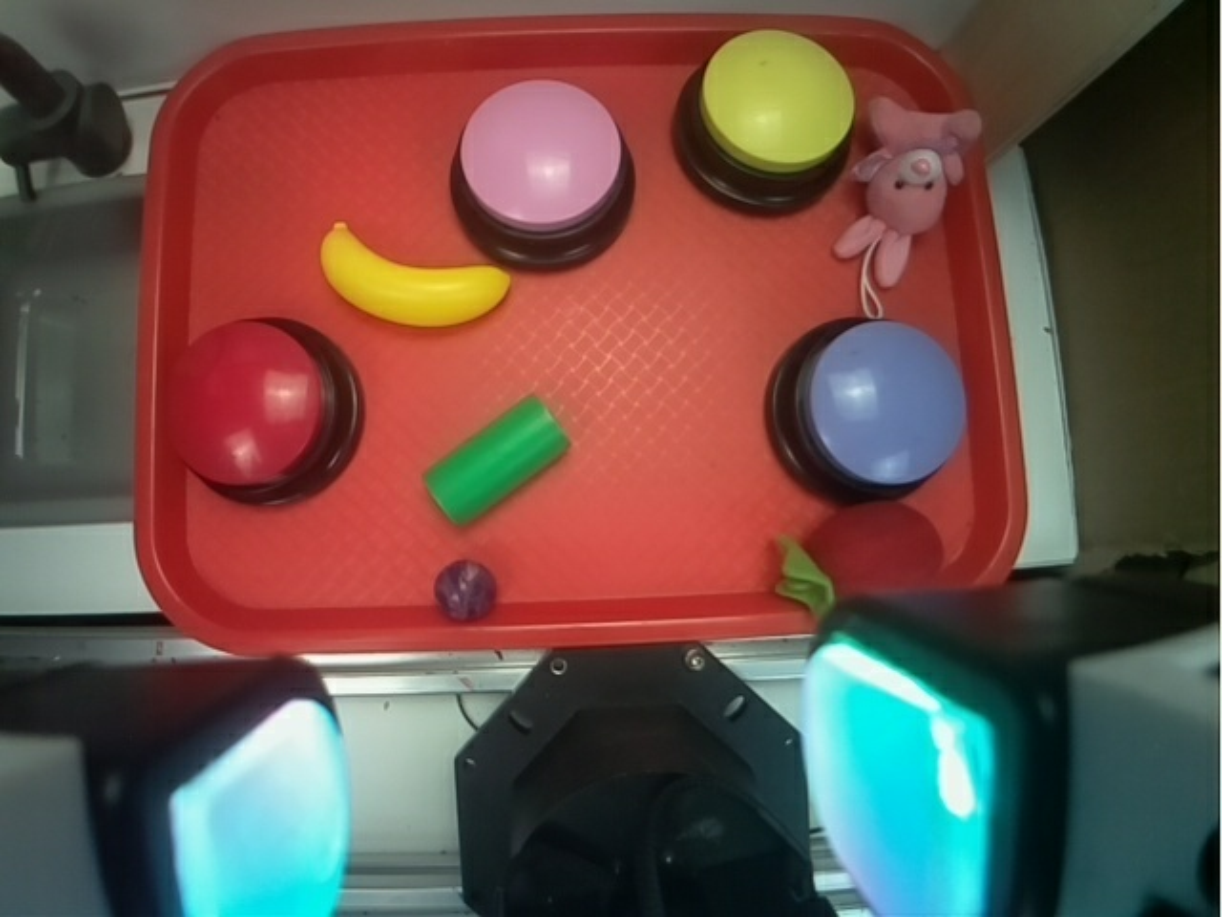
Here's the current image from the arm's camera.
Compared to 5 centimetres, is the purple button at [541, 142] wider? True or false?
True
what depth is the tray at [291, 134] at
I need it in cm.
About 30.4 centimetres
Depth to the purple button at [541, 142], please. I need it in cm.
About 27.3 centimetres
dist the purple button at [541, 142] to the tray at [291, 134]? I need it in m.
About 0.133 metres
